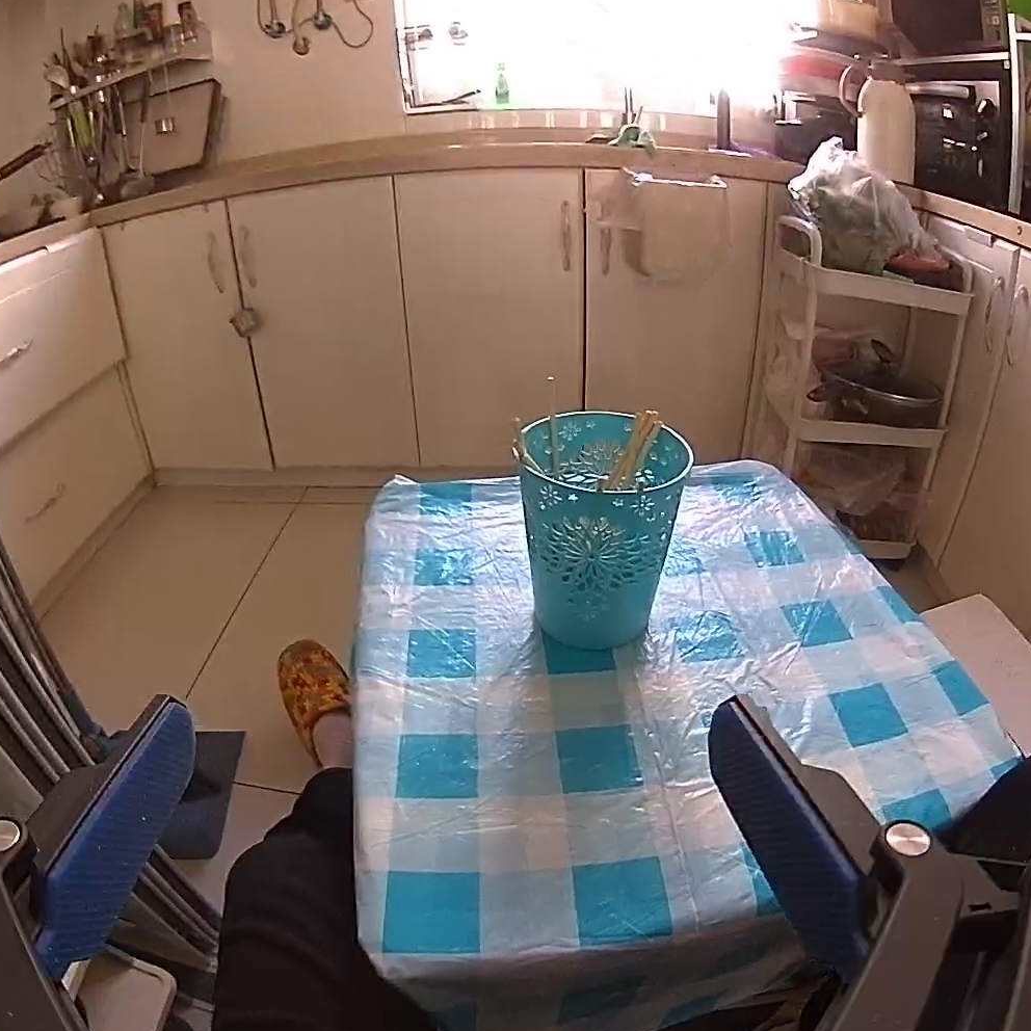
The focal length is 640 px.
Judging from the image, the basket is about 195 millimeters long.
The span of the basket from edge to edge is 110 millimeters.
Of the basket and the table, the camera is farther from the basket.
